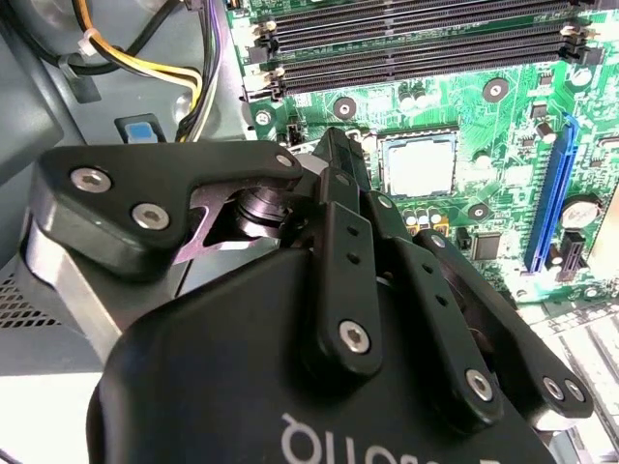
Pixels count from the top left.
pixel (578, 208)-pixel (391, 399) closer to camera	Pixel (391, 399)
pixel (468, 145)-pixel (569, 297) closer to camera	Pixel (468, 145)
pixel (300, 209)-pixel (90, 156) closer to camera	Pixel (90, 156)
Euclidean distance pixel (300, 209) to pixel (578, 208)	19.2 cm
